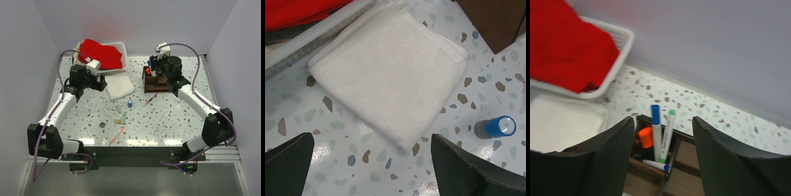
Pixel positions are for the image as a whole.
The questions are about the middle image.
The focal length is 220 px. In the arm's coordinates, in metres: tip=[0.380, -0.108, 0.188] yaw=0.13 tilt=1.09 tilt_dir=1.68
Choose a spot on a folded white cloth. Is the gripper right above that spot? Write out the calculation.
Folded white cloth: pixel (388, 83)
Spot straight below the gripper: (369, 148)
Offset right in the picture ≈ 0.025 m
Offset up in the picture ≈ 0.090 m
Picture right, in the arm's axes = (cos(yaw), sin(yaw)) = (cos(0.13), sin(0.13)) = (0.992, 0.130)
Picture up, in the arm's axes = (-sin(yaw), cos(yaw)) = (-0.130, 0.992)
Move = offset right × picture right + offset up × picture up = 0.025 × (0.992, 0.130) + 0.090 × (-0.130, 0.992) = (0.013, 0.093) m
New position = tip + move = (0.380, -0.108) + (0.013, 0.093) = (0.393, -0.015) m
Length of the move = √(0.013² + 0.093²) = 0.094 m
Lined up (within 0.02 m)? 0.094 ≥ 0.02, so no
